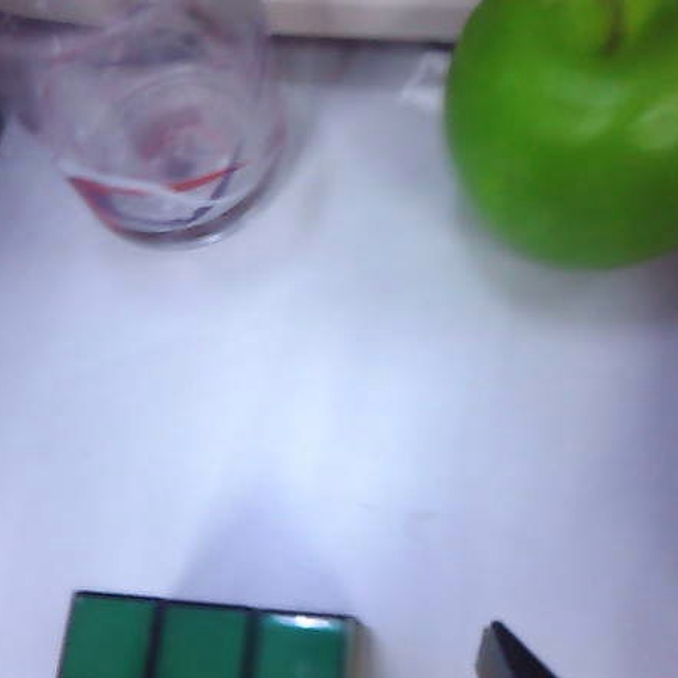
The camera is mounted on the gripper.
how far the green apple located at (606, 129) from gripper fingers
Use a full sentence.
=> The gap from the gripper tips to the green apple located at (606, 129) is around 13.8 centimeters.
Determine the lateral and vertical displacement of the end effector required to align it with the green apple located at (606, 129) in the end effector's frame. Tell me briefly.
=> Shift 8.1 centimeters right and 4.4 centimeters up.
